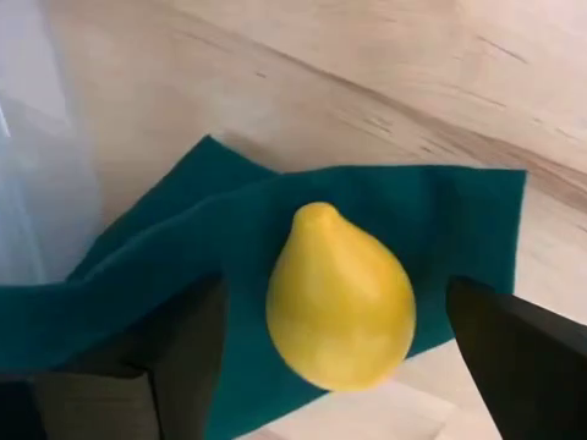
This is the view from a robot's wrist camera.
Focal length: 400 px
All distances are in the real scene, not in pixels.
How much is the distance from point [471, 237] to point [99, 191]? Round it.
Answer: 0.13 meters
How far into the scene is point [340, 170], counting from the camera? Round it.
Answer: 0.13 meters
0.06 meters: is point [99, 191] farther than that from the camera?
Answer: yes
